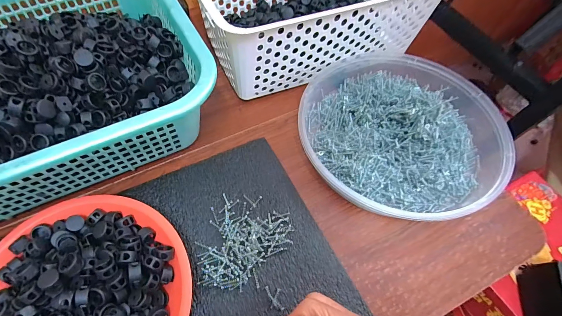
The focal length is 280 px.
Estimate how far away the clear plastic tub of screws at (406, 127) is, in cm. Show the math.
Edge pixels: (299, 136), (512, 138)
Physical size ≈ 26.1 cm
Size in the image = √((512 - 299)² + (138 - 136)²) = 213 px
Depth = focal length × physical size / size in the image = 280 × 26.1 / 213 = 34.3 cm
